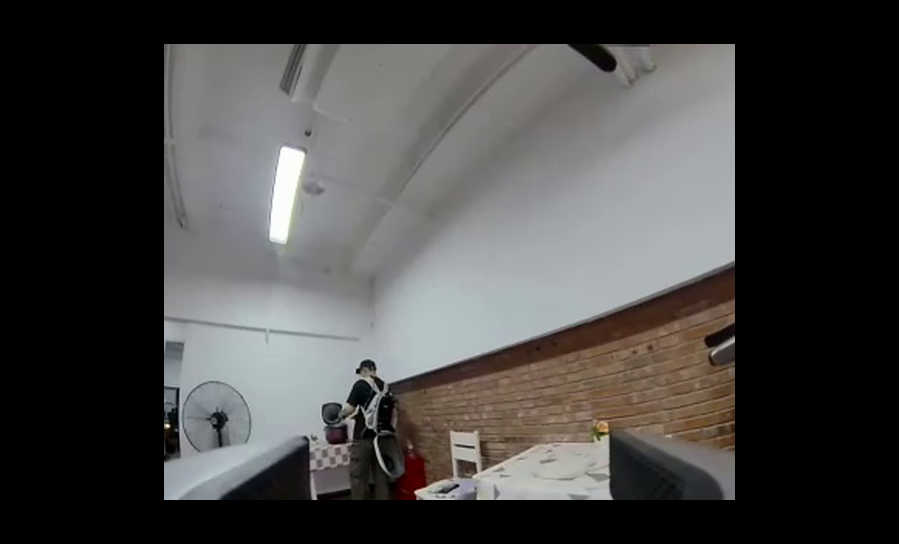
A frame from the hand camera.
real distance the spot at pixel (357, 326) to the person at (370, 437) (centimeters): 165
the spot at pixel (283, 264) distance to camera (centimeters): 291
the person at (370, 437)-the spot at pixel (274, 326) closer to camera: person at (370, 437)
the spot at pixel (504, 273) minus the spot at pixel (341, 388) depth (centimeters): -98
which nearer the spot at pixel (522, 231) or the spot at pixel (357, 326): spot at pixel (522, 231)
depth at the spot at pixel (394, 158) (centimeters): 218
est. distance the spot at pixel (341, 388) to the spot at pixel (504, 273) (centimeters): 249
